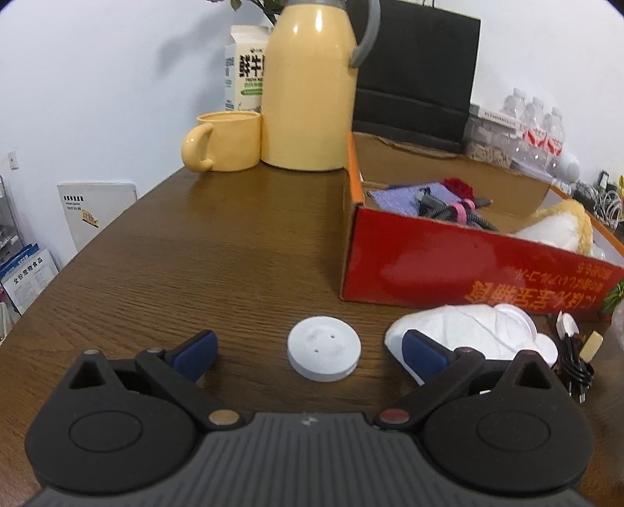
The white disc is approximately 0.04 metres in width.
The depth at the white disc is 0.15 metres.
